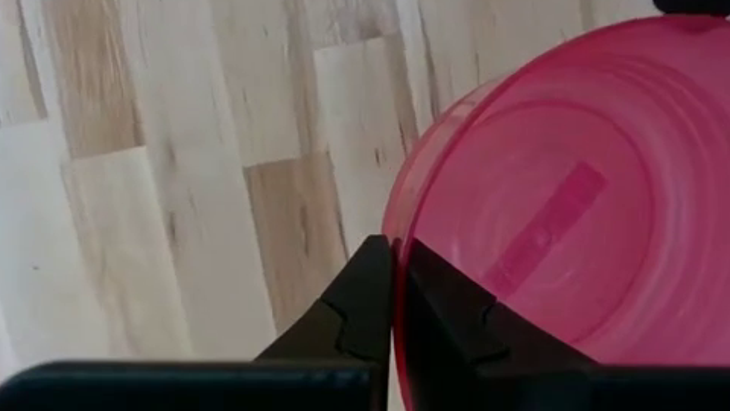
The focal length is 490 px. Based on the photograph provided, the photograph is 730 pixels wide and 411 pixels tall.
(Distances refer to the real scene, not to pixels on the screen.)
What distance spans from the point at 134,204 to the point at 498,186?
0.183 metres

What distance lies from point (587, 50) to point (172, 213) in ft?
0.653

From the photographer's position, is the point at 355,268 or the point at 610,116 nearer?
the point at 355,268

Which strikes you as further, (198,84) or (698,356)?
(198,84)

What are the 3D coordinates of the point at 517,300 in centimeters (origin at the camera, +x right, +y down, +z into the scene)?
(4.4, 2.7, 14.5)

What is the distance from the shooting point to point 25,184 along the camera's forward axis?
23.7 cm

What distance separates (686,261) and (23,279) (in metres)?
0.285

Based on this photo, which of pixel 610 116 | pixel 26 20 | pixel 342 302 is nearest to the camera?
pixel 342 302

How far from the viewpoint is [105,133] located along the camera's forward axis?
9.29 inches

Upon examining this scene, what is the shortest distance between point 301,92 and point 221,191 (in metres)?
0.063

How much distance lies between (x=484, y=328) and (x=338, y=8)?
0.662ft

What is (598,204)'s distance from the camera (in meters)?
0.145

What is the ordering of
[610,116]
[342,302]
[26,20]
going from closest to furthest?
[342,302] → [610,116] → [26,20]

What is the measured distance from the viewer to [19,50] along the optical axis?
22.8 cm

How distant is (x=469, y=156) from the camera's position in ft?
0.446

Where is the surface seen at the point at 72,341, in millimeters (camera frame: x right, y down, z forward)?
(-151, 70, 250)

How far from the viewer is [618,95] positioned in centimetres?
13.1

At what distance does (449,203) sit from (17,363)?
0.810 feet

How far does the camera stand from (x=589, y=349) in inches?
5.85

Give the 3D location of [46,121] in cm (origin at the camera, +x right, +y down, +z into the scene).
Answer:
(-15.7, -4.1, 23.3)

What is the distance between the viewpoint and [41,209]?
24.0cm

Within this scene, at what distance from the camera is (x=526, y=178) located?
14.1 cm

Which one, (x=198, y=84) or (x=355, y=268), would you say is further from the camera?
(x=198, y=84)
